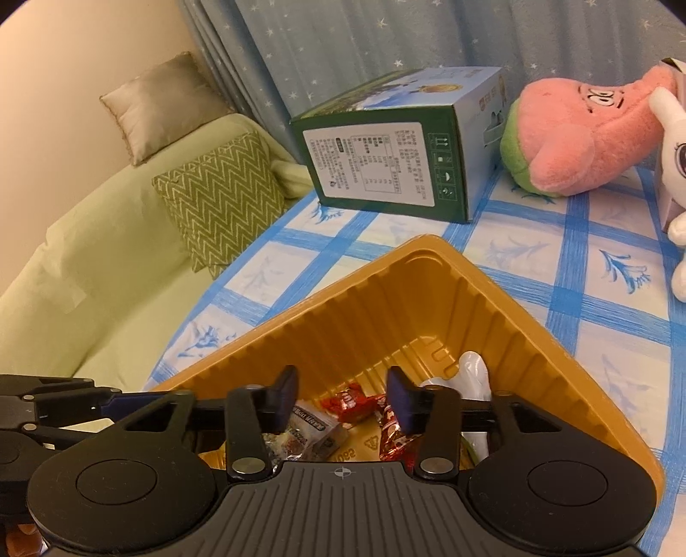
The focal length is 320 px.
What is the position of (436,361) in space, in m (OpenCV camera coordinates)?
(0.066, 0.046, 0.216)

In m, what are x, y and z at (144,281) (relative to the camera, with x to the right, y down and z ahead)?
(-0.738, -0.055, 1.034)

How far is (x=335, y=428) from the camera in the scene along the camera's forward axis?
0.629 ft

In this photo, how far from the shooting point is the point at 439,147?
0.861ft

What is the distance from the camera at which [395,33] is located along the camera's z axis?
0.50 m

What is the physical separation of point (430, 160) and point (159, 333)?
3.289 feet

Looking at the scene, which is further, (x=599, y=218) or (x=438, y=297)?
(x=599, y=218)

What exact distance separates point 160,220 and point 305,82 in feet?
2.24

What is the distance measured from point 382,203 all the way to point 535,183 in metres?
0.17

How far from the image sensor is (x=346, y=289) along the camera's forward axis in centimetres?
20.1

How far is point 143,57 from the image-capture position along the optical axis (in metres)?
0.90

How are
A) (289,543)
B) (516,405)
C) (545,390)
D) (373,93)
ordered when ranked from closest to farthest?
(289,543) → (516,405) → (545,390) → (373,93)

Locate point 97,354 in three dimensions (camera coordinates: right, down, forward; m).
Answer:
(-0.970, 0.229, 0.986)

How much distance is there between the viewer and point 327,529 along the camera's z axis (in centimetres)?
4.1

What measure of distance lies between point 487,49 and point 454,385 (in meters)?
0.62

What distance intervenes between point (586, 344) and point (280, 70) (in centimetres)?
114.4

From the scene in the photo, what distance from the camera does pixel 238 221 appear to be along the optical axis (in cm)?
100.2

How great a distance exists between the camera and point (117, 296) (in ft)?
3.21

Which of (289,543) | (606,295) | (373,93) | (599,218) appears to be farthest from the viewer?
(373,93)

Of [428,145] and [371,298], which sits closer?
[371,298]

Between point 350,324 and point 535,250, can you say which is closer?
point 350,324

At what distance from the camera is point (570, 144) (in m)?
0.21

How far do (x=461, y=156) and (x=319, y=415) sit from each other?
0.25 meters
